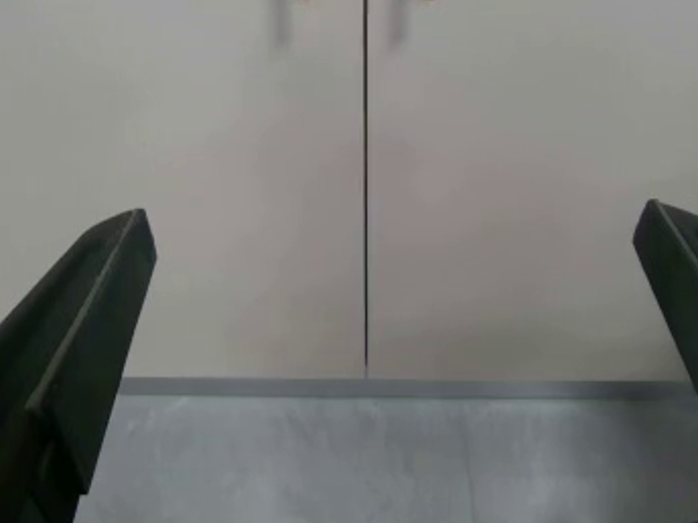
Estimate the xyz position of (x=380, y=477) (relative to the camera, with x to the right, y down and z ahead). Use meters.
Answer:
(0.038, 0.265, 0.817)

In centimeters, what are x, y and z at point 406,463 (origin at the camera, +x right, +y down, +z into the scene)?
(7.1, 25.2, 82.9)

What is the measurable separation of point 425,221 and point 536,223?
0.328 ft

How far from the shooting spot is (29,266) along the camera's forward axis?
2.128 feet

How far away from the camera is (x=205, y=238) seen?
616 mm

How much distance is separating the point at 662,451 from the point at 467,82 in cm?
58.7

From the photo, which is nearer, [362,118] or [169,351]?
[362,118]

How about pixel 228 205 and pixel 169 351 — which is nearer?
pixel 228 205

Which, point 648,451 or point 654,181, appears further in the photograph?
point 648,451

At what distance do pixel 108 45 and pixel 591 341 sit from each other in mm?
549

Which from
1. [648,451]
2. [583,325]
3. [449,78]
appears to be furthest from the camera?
[648,451]

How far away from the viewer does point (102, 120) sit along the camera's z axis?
525 millimetres

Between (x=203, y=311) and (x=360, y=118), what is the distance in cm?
28.4

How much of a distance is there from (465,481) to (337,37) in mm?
567

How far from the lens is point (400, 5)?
0.454 metres

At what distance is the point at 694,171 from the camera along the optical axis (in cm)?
54.8

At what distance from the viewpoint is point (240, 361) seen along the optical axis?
0.749 m

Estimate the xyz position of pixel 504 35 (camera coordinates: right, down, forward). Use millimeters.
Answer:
(109, -160, 468)

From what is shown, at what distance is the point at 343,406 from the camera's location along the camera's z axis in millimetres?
891

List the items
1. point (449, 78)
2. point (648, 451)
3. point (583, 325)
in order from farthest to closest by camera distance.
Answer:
point (648, 451)
point (583, 325)
point (449, 78)

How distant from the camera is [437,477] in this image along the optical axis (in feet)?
2.673

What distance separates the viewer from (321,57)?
19.07 inches

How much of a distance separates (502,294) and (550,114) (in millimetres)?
210
